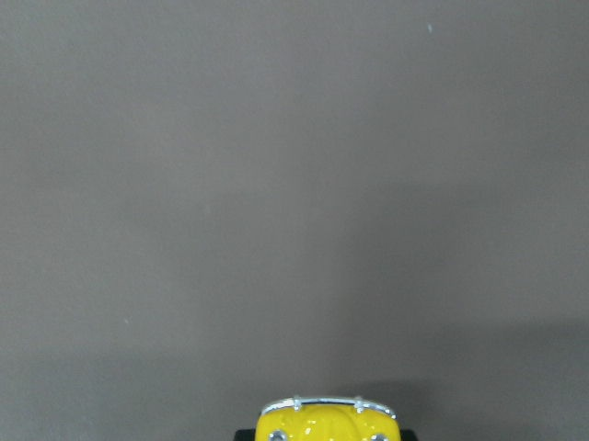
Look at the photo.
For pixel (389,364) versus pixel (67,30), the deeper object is pixel (389,364).
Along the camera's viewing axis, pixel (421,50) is 18.3 cm out.
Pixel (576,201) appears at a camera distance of 20.0 cm.
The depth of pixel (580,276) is 20.8 cm.
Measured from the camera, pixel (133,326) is 19.7 cm away.
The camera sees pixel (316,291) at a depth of 20.0 cm.
